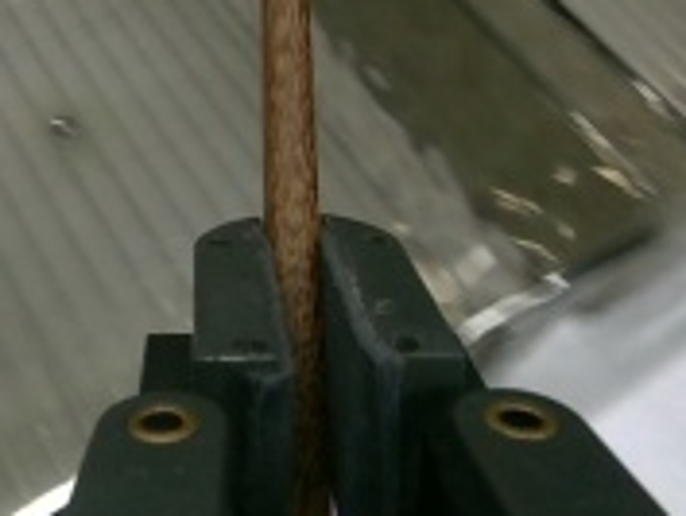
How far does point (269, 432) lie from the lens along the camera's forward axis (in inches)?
3.09

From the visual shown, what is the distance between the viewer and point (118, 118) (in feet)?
0.832

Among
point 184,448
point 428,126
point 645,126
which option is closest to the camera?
point 184,448

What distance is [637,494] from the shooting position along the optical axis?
65mm

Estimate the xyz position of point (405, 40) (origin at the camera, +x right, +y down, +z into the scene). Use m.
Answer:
(0.016, -0.057, 0.222)

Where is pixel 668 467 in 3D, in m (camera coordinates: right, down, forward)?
(0.084, 0.055, 0.237)

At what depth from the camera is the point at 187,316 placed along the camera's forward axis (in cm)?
22.6

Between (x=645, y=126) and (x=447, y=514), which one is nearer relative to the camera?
(x=447, y=514)

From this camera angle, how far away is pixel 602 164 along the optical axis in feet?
0.626

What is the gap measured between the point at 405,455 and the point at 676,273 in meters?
0.213

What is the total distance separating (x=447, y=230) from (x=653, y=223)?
0.073 meters

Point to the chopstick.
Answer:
(284, 56)

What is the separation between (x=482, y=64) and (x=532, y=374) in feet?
0.290

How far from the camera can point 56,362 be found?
0.211 meters

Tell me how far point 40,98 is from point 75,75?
1.4 cm

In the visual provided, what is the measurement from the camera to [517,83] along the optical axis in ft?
0.657

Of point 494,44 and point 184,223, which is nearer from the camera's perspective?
point 494,44

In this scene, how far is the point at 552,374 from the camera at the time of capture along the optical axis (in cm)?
24.3
